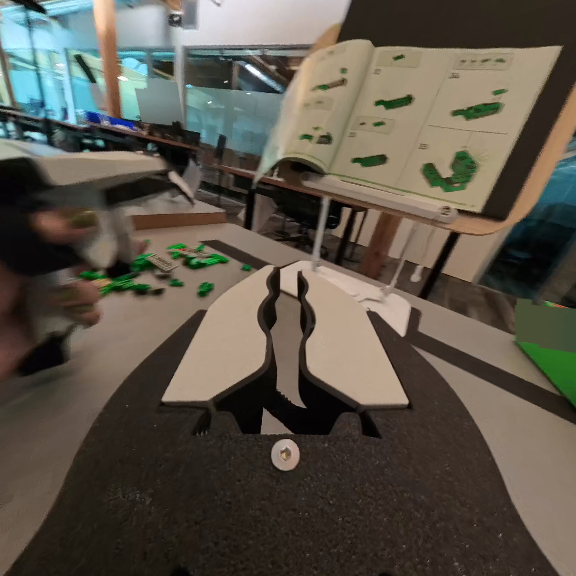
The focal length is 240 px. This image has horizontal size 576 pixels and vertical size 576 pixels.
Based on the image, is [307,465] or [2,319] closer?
[307,465]

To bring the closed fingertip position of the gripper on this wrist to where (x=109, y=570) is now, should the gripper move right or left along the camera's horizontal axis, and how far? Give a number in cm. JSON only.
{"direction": "left", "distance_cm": 2.7}

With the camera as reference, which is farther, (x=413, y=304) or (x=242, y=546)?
(x=413, y=304)

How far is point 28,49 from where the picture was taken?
168.87 inches

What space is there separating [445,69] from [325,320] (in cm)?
38.3

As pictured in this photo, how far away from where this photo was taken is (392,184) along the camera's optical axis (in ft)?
1.029

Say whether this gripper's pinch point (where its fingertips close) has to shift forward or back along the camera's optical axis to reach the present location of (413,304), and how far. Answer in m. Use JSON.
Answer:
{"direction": "forward", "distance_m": 0.302}

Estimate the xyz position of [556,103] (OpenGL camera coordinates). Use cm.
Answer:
(27.8, 19.1, -25.1)

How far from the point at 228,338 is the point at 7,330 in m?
0.160

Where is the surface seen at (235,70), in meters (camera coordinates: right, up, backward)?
(-0.918, 3.795, -4.214)

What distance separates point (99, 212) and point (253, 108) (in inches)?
200.51

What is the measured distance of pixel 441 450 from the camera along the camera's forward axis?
0.054 meters

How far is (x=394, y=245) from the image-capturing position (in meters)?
3.490

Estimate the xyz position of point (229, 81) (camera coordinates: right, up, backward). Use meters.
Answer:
(-1.037, 3.684, -4.317)

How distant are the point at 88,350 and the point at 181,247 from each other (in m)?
0.272

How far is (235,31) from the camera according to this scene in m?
3.854

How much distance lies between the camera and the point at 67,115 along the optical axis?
4394 mm

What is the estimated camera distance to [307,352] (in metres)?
0.077

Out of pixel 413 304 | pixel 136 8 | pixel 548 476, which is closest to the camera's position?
pixel 548 476

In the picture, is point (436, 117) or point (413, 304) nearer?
point (436, 117)

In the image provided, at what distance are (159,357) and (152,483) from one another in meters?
0.036

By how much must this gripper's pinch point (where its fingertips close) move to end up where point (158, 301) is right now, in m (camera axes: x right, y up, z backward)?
(-0.156, -0.026, -0.146)

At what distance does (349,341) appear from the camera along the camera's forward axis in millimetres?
81

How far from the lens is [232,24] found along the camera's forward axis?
3831 millimetres

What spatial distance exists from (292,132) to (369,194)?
0.440 ft

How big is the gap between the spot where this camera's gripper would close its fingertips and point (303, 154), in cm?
23.4

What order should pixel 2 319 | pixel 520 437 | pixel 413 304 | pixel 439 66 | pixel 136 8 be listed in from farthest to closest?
pixel 136 8 > pixel 413 304 > pixel 439 66 > pixel 520 437 > pixel 2 319
